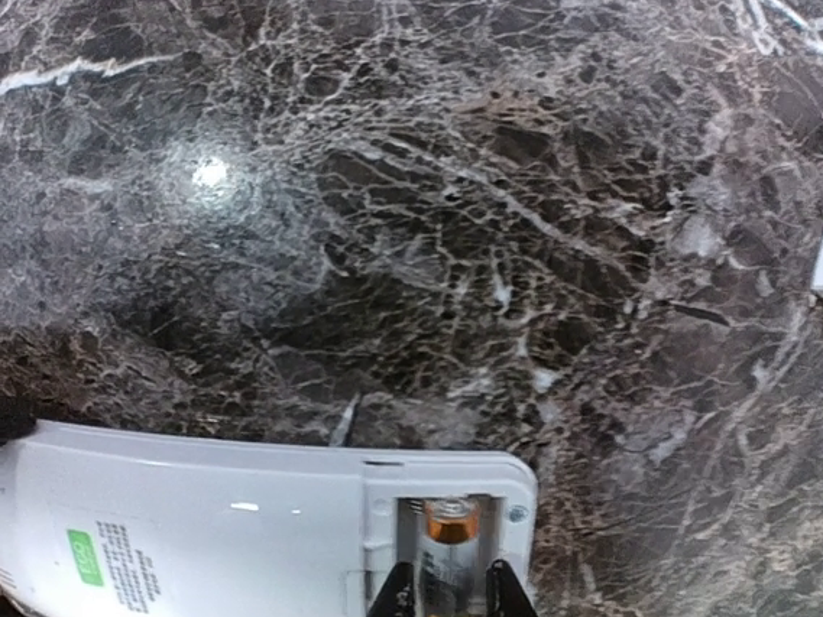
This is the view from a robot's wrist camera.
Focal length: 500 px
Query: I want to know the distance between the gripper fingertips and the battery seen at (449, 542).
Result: about 1.3 centimeters
